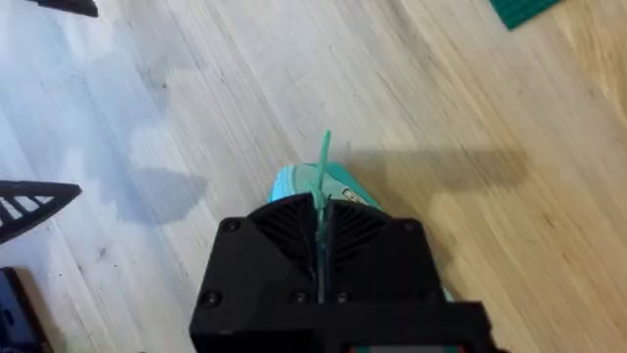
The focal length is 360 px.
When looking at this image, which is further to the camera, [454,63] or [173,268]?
[173,268]

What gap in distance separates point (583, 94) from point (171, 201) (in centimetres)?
34.6

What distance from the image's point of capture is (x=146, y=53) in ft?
1.059

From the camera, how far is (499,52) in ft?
0.925

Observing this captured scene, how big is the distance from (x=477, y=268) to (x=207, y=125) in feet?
0.831

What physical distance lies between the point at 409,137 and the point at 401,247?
0.580ft

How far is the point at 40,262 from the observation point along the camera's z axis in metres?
0.333

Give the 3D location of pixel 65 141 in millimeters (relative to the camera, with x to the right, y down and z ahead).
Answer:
(-235, -27, 332)

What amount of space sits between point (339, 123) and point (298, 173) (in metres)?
0.073

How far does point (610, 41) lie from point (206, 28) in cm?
32.4

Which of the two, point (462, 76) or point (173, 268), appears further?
point (173, 268)

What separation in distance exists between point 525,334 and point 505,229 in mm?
82

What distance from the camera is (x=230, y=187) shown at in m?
0.310

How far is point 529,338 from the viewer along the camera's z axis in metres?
0.277

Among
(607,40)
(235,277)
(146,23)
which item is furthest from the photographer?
(146,23)

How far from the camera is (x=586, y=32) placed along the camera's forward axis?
0.898 feet

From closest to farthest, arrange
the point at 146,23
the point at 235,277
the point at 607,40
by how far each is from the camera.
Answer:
the point at 235,277, the point at 607,40, the point at 146,23

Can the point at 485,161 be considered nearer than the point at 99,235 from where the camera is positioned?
Yes

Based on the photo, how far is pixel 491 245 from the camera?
0.922ft

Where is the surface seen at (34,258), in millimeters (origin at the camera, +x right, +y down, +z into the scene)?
(-264, 81, 334)

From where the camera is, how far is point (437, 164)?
0.287 meters

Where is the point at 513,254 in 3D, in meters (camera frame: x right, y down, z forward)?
(0.153, 0.065, 0.279)

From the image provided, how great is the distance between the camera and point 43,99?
33.6cm
